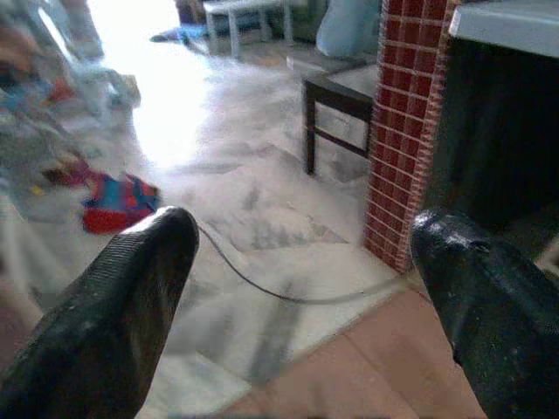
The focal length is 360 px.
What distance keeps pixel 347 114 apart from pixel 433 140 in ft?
1.595

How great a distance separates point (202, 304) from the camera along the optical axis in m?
1.038

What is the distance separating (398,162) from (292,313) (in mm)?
499

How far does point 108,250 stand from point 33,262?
116.6cm

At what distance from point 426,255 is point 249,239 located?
1166 mm

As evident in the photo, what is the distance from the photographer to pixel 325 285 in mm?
1072

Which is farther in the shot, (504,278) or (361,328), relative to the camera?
(361,328)

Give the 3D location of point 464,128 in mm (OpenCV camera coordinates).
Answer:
(437, -196, 852)

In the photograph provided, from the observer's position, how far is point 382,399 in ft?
2.726

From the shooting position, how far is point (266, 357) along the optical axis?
909mm

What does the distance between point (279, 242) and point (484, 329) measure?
115.9 centimetres

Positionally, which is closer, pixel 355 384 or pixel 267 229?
pixel 355 384

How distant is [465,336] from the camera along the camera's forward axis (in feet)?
0.250

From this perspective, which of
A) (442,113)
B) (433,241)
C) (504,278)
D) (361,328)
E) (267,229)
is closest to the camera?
(504,278)

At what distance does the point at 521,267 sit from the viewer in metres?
0.067

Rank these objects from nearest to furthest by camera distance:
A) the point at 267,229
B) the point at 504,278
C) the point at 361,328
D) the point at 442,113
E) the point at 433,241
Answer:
the point at 504,278 → the point at 433,241 → the point at 442,113 → the point at 361,328 → the point at 267,229

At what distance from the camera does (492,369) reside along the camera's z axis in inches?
2.69

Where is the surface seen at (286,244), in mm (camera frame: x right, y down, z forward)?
(14, 117, 1215)

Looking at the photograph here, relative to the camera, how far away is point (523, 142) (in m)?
0.966

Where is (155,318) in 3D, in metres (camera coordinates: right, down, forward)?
(-0.026, 0.022, 0.074)

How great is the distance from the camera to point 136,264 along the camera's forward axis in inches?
2.67

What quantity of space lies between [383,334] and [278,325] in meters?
0.280
